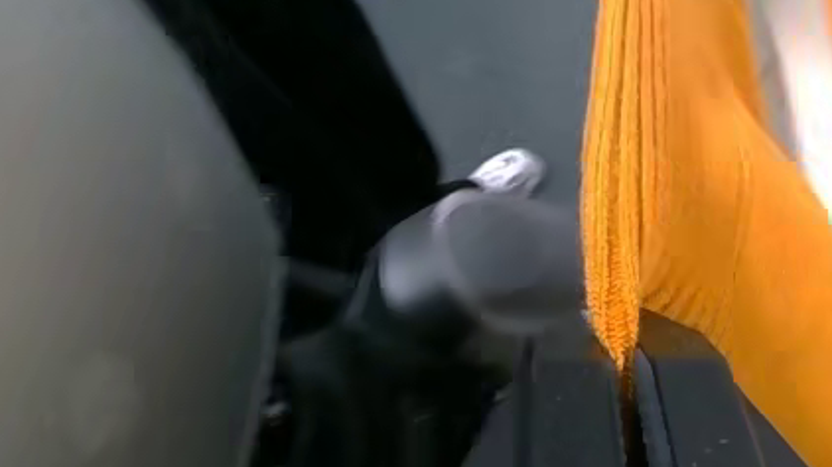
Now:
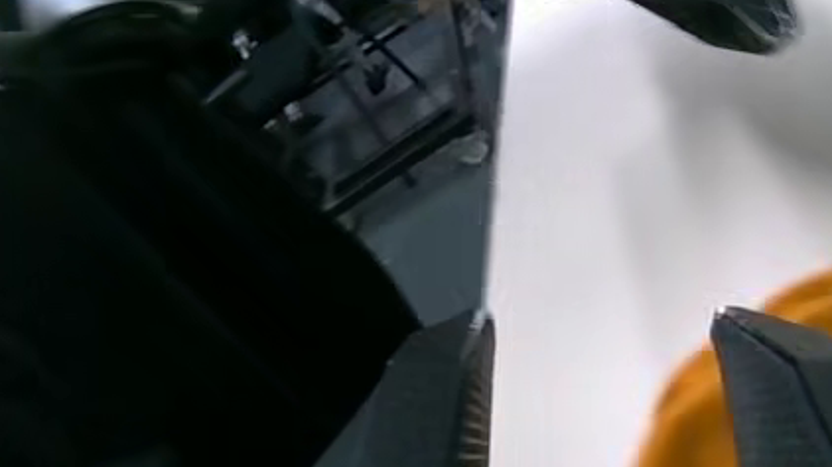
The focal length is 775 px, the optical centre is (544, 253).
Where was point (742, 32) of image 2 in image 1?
moved
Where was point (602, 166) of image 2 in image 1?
out of view
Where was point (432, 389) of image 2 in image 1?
on the gripper
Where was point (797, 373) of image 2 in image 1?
on the gripper
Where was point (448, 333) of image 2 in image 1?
on the gripper
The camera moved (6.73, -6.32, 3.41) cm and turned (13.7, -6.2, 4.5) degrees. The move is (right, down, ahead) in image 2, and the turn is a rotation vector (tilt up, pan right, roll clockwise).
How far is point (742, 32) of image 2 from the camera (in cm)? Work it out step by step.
In image 1: it moved, so can't triangulate
Depth by eye ~ 16.1 cm
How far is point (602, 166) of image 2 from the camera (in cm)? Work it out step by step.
In image 1: out of view, so can't triangulate
Depth by eye ~ 27.6 cm
